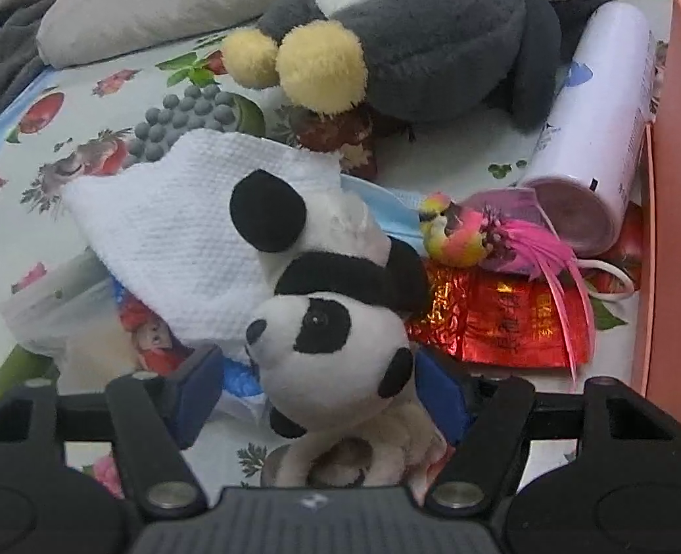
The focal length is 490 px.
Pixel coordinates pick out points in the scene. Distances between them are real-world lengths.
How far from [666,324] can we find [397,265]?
115 millimetres

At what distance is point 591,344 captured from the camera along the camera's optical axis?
0.211 meters

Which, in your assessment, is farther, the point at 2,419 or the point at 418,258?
the point at 418,258

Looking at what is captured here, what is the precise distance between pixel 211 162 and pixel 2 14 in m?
0.887

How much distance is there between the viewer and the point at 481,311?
0.758 feet

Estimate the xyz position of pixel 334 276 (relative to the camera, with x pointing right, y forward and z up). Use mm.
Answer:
(-2, 174, 0)

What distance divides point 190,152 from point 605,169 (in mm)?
208

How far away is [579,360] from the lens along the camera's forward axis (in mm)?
207

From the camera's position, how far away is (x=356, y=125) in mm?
295

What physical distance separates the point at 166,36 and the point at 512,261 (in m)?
0.460

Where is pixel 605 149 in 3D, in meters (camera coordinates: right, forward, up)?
(0.132, 0.211, 0.060)

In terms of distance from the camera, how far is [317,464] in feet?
0.714

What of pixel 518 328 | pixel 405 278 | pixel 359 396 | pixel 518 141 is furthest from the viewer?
pixel 518 141

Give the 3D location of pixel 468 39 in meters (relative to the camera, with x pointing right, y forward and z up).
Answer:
(0.069, 0.230, 0.124)

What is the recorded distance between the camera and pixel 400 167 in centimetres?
30.6

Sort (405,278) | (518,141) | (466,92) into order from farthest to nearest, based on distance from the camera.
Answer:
(518,141) > (466,92) > (405,278)

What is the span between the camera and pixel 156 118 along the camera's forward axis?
324 mm

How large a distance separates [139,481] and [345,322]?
102mm

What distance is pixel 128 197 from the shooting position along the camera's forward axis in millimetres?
236

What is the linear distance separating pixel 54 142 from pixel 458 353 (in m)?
0.442

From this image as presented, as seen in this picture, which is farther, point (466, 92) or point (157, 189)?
point (466, 92)

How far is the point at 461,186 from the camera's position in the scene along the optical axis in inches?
11.32
